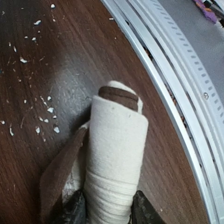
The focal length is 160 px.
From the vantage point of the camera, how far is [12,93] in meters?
0.095

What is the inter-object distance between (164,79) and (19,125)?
14.9cm

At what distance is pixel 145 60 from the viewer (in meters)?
0.163

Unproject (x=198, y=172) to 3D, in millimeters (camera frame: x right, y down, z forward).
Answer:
(97, 67, 149)

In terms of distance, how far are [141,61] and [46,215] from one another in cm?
15.8

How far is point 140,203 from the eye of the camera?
0.243 ft

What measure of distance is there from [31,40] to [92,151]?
10.6cm

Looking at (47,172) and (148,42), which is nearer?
(47,172)

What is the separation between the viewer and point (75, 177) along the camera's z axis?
0.088 meters

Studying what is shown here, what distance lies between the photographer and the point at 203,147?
0.537ft

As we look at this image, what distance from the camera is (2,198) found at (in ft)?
0.236

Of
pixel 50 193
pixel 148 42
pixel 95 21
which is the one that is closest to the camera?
pixel 50 193

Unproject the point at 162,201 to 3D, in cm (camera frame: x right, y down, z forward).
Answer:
(4.6, 8.0, 12.1)

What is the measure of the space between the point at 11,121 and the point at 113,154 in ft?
0.231

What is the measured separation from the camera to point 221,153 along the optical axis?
178 mm

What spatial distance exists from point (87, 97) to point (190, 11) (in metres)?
0.369

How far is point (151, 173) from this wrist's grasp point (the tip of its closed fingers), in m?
0.049

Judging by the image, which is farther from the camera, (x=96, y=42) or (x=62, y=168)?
(x=96, y=42)

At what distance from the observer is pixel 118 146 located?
3.18 inches

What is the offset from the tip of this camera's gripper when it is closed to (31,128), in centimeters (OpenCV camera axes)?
(-5.2, -4.5, 0.4)

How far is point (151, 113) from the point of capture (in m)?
0.143

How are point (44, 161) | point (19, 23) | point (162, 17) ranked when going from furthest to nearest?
point (162, 17)
point (19, 23)
point (44, 161)

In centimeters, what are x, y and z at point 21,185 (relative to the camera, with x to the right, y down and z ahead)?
(-5.7, 4.6, 8.1)

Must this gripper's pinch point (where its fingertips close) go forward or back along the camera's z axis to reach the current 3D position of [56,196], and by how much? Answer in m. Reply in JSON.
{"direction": "back", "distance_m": 0.023}

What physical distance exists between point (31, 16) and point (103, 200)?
0.166m

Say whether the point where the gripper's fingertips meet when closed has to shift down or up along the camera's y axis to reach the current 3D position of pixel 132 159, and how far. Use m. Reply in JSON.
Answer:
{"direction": "up", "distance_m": 0.030}

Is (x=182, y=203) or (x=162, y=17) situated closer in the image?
(x=182, y=203)
